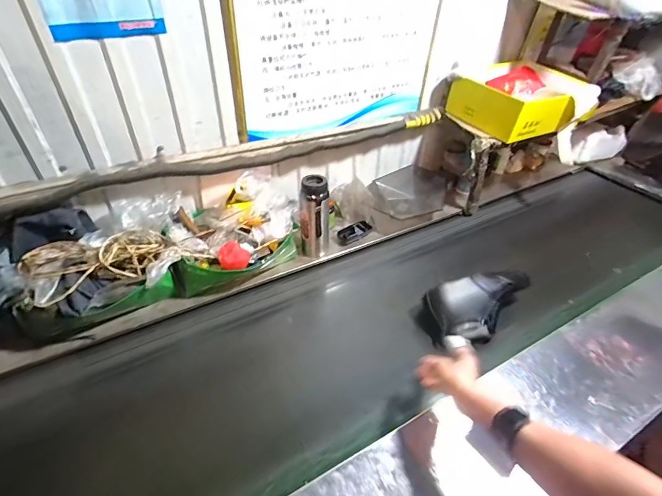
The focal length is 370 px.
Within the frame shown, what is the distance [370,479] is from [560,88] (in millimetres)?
1077

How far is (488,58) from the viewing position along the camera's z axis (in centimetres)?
113.9

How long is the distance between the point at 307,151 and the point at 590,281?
850 millimetres

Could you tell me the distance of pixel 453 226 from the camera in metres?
1.216

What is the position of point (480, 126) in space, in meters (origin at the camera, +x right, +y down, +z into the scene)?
(0.430, -0.350, 1.086)

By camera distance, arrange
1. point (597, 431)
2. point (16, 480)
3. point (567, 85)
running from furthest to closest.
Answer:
1. point (567, 85)
2. point (597, 431)
3. point (16, 480)

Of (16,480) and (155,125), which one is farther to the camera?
(155,125)

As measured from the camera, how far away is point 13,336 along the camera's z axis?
79.2cm

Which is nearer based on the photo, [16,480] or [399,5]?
[16,480]

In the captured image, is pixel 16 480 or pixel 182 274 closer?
pixel 16 480

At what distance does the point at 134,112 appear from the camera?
807 mm

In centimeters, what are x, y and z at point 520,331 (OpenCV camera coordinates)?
(54.8, 24.1, 109.3)

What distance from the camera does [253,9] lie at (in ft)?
2.608

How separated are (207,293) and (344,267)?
0.385 meters

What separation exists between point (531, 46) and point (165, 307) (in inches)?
51.41

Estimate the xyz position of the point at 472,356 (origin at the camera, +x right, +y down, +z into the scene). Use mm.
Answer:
(263, 201, 699)

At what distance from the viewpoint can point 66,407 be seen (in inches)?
27.39

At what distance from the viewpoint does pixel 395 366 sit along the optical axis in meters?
0.844

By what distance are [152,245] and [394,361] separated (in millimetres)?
629

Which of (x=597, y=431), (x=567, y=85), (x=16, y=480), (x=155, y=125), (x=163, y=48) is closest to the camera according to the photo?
(x=16, y=480)

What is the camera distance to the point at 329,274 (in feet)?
3.515

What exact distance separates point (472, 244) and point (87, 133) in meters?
1.085

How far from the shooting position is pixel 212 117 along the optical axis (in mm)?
904
